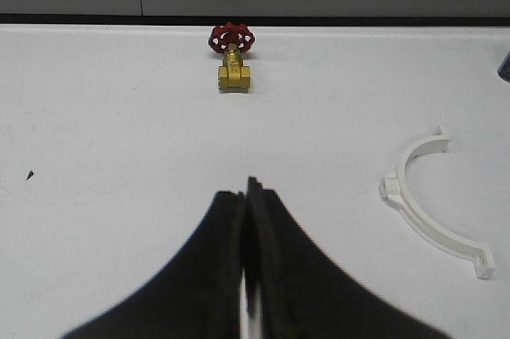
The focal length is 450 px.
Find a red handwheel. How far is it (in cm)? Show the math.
Pixel: (234, 33)
Edge pixels: (209, 39), (253, 35)
Size in the image = sqrt((253 - 209)^2 + (39 - 35)^2) = 44 px
Physical size ≈ 5.1 cm
Depth = focal length * physical size / size in the image = 450 * 5.1 / 44 = 52.2 cm
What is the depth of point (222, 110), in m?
0.475
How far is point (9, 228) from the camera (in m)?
0.369
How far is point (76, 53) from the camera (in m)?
0.528
